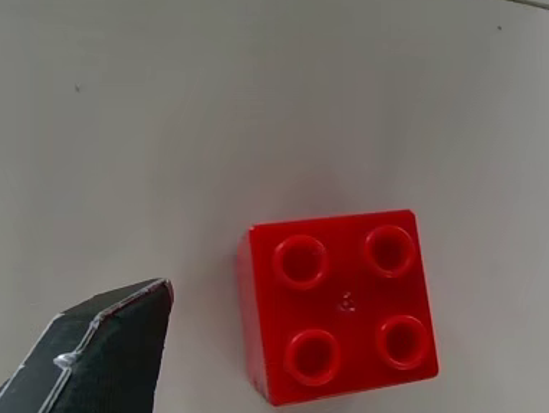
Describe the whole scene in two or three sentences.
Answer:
A shiny red toy brick with four round studs rests on a smooth, pale grey surface. A dark, angular gripper finger with worn edges reaches in from the lower left. The rest of the surface is mostly bare, apart from a few tiny dark specks.
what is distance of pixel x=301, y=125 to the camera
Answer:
13.5 centimeters
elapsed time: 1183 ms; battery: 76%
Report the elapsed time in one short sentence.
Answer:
The elapsed time is 1183 ms.
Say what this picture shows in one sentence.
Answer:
A red plastic brick with four hollow round studs sits on a plain grey surface, with a dark gripper finger beside it.
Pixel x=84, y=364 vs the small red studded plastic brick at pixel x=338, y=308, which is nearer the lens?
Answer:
pixel x=84, y=364
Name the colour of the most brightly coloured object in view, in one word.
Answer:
Red
